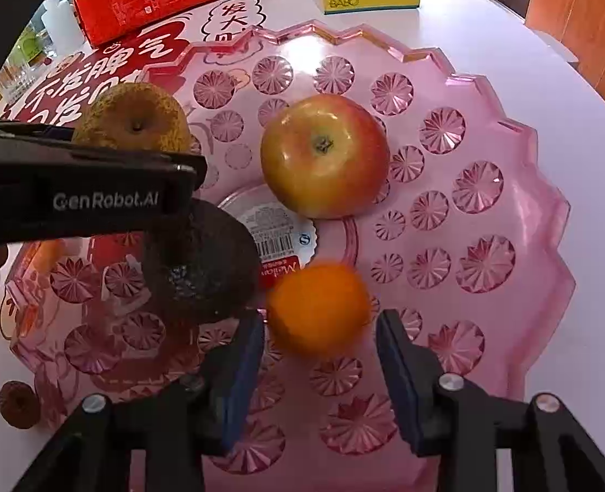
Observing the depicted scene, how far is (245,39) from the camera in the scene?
20.4 cm

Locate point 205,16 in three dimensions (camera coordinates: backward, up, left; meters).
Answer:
(-0.396, 0.335, 0.148)

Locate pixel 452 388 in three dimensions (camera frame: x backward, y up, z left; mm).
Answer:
(-72, -36, -37)

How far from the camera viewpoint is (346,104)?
15.5cm

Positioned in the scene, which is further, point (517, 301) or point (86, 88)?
point (86, 88)

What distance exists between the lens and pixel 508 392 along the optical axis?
3.25 inches

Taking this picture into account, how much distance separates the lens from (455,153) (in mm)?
163

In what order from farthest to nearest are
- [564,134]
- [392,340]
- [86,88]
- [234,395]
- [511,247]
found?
1. [86,88]
2. [564,134]
3. [511,247]
4. [392,340]
5. [234,395]

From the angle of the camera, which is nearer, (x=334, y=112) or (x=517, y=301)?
(x=517, y=301)

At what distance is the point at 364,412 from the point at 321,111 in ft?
0.436

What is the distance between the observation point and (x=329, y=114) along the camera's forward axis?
0.150m

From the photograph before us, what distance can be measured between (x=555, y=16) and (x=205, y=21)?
1.953m

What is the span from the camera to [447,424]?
0.215 feet

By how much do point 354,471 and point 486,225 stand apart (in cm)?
11.7

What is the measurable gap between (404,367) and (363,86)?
18.0 centimetres

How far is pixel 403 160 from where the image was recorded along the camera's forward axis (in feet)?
0.610

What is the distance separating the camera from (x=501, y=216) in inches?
5.22

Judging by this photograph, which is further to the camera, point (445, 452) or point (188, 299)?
point (188, 299)

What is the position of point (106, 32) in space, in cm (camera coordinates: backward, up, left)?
(-39.0, 33.6, 32.3)

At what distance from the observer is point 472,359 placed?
104 mm

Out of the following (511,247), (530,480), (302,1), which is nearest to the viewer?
(530,480)

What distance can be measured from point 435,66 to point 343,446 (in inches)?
7.89

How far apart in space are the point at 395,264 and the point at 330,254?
0.038 metres
